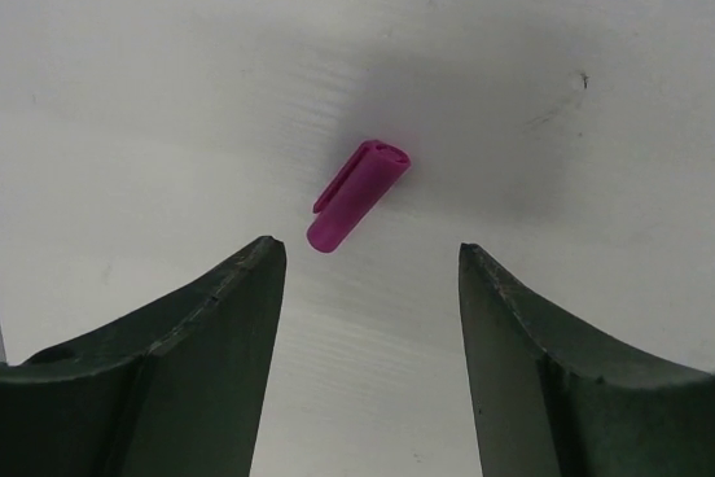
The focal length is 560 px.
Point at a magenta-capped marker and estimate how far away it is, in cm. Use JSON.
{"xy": [376, 166], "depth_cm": 16.5}
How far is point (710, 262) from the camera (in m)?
0.163
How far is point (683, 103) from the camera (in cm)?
14.5
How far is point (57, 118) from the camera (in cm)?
18.9
